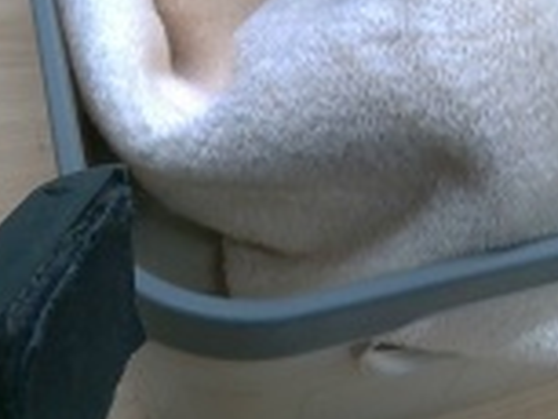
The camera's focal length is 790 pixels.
I need the depth offset of point 235,238 relative to point 537,143, please. [m]
about 0.047 m
how much deeper in the frame is point 472,23 than point 71,231
[m]
about 0.055 m
Given point 27,264 and the towel at pixel 373,9, return the one closer to the camera.
point 27,264
Point 71,92 is how far from the camera? [m]
about 0.180 m
